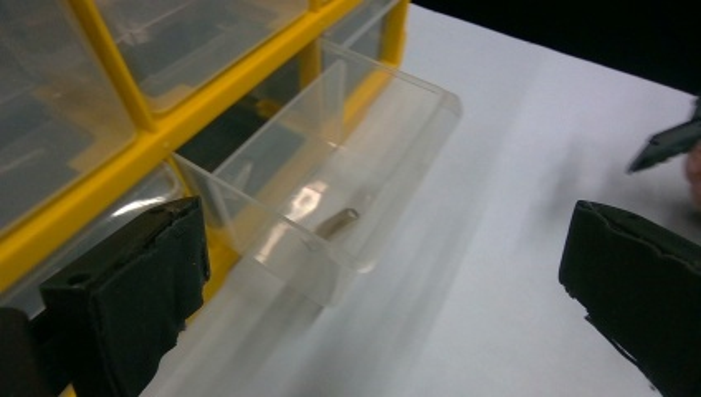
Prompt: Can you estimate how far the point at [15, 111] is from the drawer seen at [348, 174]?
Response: 211 mm

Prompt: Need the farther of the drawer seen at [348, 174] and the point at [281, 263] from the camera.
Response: The drawer seen at [348, 174]

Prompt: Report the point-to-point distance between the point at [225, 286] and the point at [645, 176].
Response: 356 mm

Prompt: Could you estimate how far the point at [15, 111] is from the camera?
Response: 104 mm

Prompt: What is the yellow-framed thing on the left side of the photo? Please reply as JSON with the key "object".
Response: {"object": "small-parts storage cabinet"}

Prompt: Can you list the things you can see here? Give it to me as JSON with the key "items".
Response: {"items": ["yellow-framed storage cabinet", "clear plastic drawers", "small metallic-looking object", "white surface", "black gripper fingers"]}

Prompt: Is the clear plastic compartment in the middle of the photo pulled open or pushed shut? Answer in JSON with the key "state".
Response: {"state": "open"}

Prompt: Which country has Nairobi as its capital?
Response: Kenya

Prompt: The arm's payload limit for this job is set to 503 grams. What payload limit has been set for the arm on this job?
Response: 503 grams

